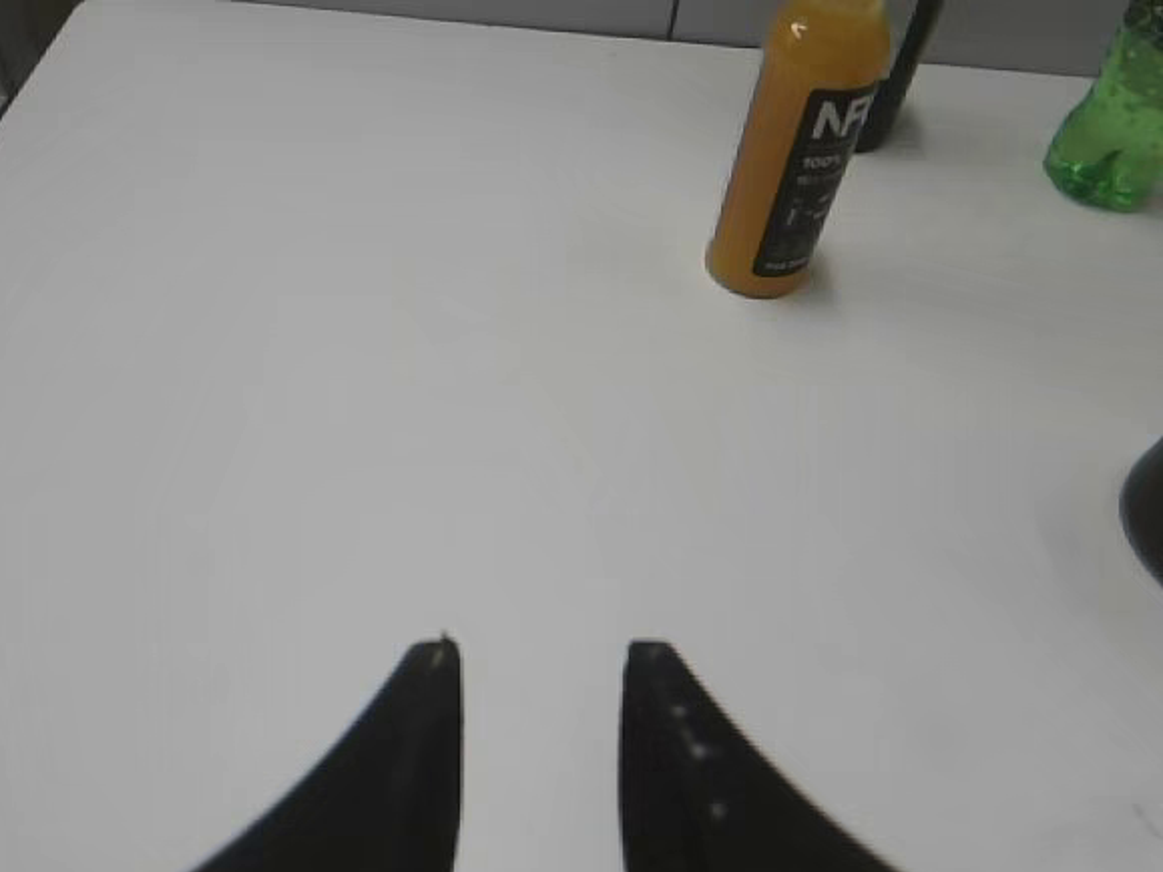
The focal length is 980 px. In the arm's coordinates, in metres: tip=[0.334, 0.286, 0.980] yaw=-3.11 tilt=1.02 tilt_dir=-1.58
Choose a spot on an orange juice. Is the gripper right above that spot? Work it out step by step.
Orange juice: at (826, 45)
Going straight down, the gripper lands: below the picture
Error right in the picture ~ 0.118 m
Error up in the picture ~ 0.315 m
Picture right, in the arm's axes = (cos(yaw), sin(yaw)) = (cos(-3.11), sin(-3.11)) = (-1.000, -0.032)
Picture up, in the arm's axes = (-sin(yaw), cos(yaw)) = (0.032, -1.000)
Move = error right * picture right + error up * picture up = 0.118 * (-1.000, -0.032) + 0.315 * (0.032, -1.000) = (-0.108, -0.319) m
New position = tip + move = (0.334, 0.286) + (-0.108, -0.319) = (0.226, -0.033) m
Distance to move = sqrt((-0.108)**2 + (-0.319)**2) = 0.337 m
Lined up (within 0.02 m)? 0.337 >= 0.02, so no
